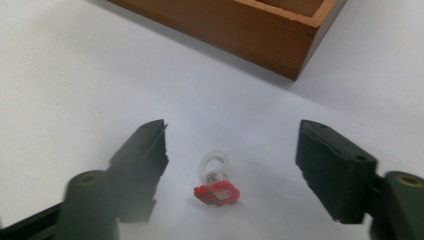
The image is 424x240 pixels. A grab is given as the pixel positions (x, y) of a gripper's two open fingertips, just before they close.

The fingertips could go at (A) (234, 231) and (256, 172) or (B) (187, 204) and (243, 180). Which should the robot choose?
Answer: B

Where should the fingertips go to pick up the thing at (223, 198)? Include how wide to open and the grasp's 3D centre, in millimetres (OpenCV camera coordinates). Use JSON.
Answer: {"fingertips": [[179, 206], [251, 177]], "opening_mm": 46, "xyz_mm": [3, 44, 131]}

